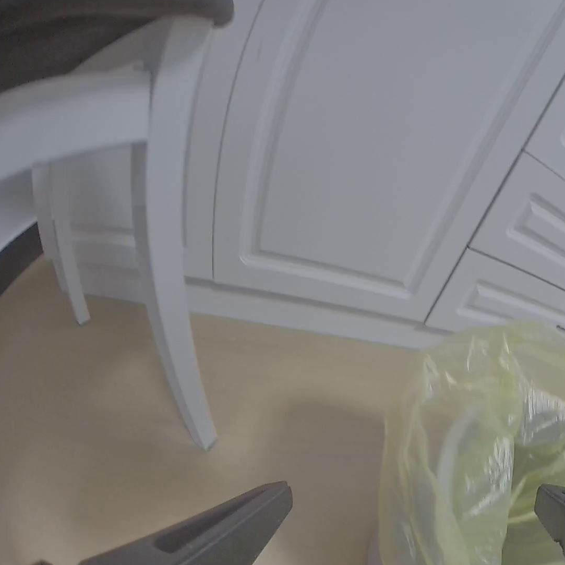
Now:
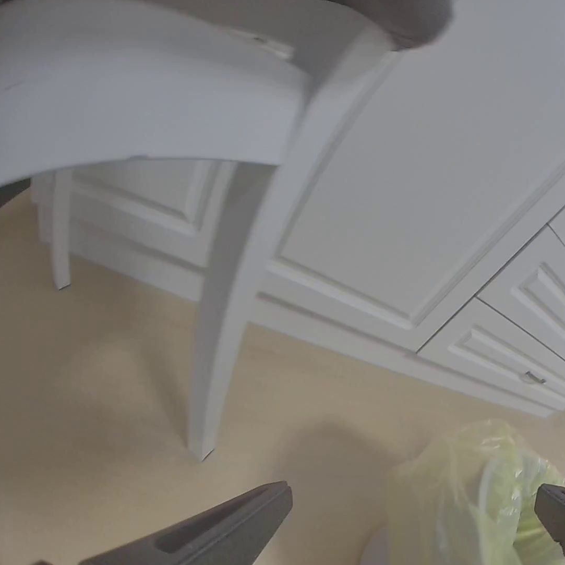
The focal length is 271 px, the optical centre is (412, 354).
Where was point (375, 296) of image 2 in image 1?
[363, 269]
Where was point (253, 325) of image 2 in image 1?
[254, 323]
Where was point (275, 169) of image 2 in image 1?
[145, 147]
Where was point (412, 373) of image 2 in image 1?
[429, 347]
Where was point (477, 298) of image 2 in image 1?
[470, 248]
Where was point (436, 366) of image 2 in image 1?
[453, 335]
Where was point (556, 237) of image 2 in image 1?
[538, 162]
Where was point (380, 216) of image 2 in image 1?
[340, 186]
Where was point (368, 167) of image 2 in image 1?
[312, 143]
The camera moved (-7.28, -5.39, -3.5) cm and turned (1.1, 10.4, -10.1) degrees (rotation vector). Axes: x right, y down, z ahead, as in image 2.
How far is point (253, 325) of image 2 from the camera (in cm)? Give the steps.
In image 1: (254, 323)
Lens distortion: too large to triangulate
Depth ≈ 45.5 cm
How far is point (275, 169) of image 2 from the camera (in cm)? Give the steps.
In image 1: (145, 147)
Lens distortion: too large to triangulate
Depth ≈ 9.2 cm
